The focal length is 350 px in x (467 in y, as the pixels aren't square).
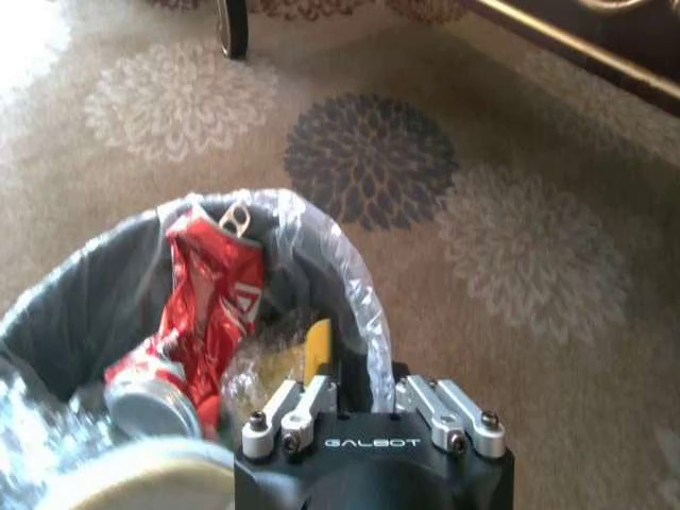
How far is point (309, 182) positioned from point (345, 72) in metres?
0.354

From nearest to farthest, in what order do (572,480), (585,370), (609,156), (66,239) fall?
(572,480) → (585,370) → (66,239) → (609,156)

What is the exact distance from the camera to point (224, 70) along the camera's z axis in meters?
0.906

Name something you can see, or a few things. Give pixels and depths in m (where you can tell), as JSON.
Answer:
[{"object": "caster wheel", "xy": [232, 28], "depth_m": 0.887}, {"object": "crushed red can", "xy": [206, 309]}, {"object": "clear plastic wad", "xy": [250, 377]}, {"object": "trash bin", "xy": [95, 309]}]

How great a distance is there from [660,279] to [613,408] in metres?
0.263

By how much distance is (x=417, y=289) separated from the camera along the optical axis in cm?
58.0

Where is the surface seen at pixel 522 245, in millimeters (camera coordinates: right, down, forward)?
(337, -22, 644)

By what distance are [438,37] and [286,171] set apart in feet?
2.184

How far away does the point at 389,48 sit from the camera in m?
1.011

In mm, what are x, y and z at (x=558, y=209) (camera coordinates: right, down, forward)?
(442, -80, 702)

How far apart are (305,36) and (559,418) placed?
37.57 inches

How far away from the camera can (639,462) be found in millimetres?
460

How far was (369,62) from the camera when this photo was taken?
3.160 feet

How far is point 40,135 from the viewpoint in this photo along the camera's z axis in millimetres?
734

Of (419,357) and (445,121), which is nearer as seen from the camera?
(419,357)

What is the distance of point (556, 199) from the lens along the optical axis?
0.717 meters

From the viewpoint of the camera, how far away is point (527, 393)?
49.8 centimetres

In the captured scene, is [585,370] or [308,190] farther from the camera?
[308,190]
